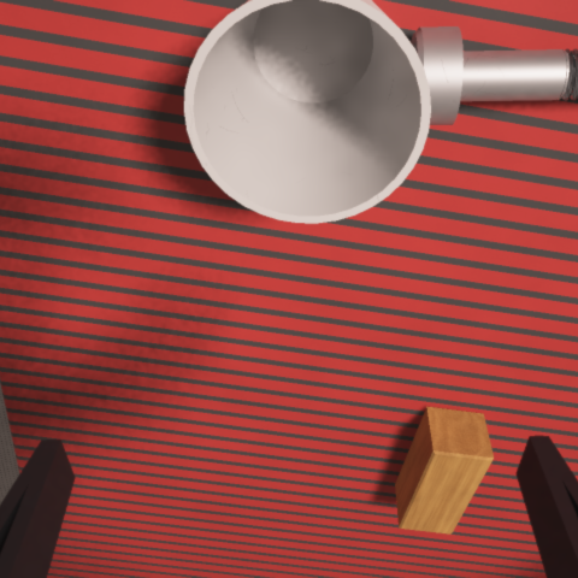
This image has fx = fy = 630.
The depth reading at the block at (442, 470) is 39.5 cm.
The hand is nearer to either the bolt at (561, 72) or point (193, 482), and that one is the bolt at (561, 72).
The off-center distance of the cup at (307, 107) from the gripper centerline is 0.6 cm to the right.
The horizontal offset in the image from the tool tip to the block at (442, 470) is 9.1 cm to the right.
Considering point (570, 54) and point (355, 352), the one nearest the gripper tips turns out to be point (570, 54).
